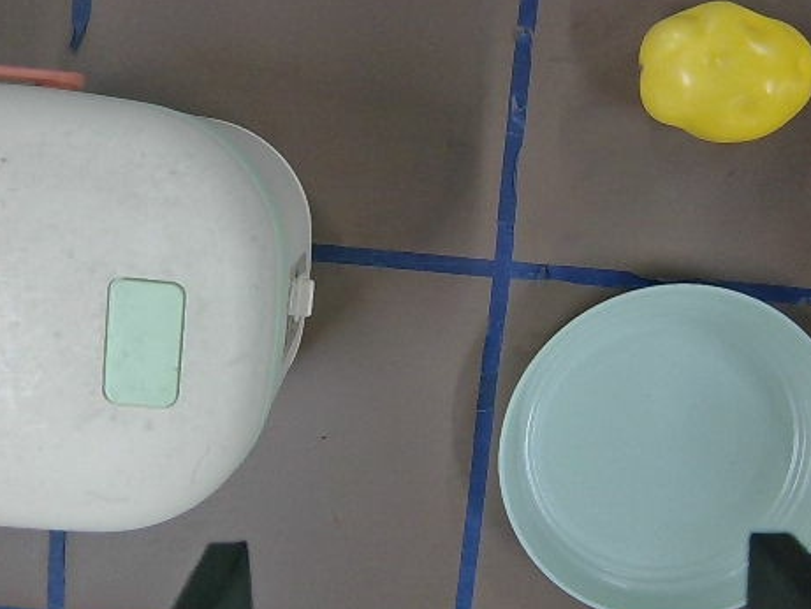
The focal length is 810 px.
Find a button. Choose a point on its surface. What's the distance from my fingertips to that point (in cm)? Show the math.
Where the fingertips would meet: pixel (494, 559), depth ≈ 16.0 cm
Button: pixel (145, 307), depth ≈ 27.8 cm
Forward = object depth − fingertip depth = 27.8 − 16.0 = 11.8 cm
Right of the fingertips ≈ -11.2 cm
Down from the fingertips ≈ -4.2 cm
Total distance = √(forward² + right² + down²) = √(11.8² + (-11.2)² + (-4.2)²) = 16.8 cm
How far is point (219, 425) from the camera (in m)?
0.291
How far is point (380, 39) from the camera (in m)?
0.448
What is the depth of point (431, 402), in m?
0.477
